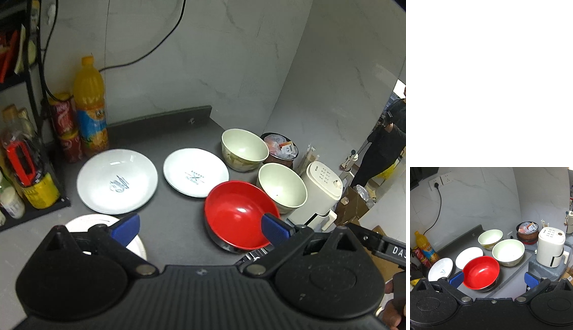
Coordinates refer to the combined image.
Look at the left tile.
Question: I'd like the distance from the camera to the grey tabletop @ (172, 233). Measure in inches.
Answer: approx. 15.1 inches

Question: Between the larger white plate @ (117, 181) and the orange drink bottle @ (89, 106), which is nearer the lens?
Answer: the orange drink bottle

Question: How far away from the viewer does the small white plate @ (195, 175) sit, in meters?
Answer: approx. 0.511 meters

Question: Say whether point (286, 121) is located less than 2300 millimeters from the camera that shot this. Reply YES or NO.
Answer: YES

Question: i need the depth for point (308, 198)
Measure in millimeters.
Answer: approx. 665 millimeters

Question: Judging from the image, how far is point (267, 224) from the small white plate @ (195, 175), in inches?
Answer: approx. 15.4 inches

